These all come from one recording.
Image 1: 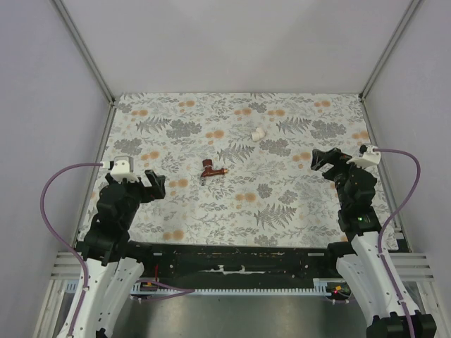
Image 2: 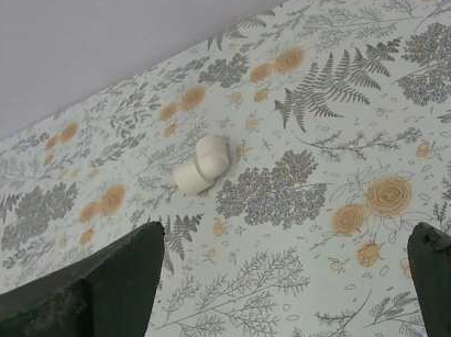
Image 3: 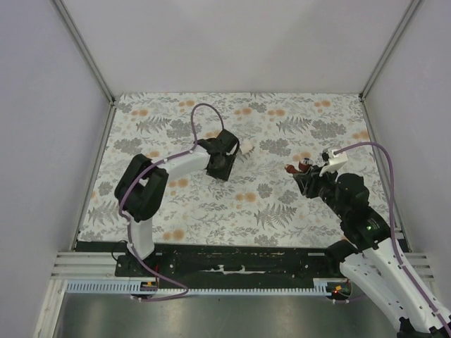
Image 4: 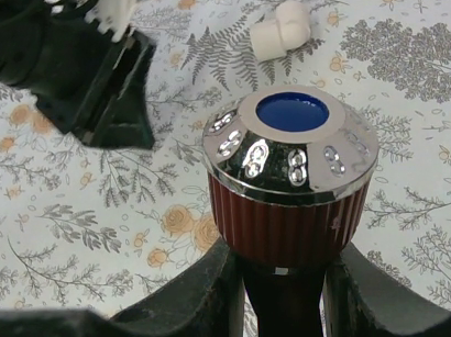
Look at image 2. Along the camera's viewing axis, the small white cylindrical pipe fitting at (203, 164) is 46 cm out.
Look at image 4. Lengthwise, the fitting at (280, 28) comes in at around 7 cm.
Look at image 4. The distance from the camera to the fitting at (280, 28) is 44 cm.
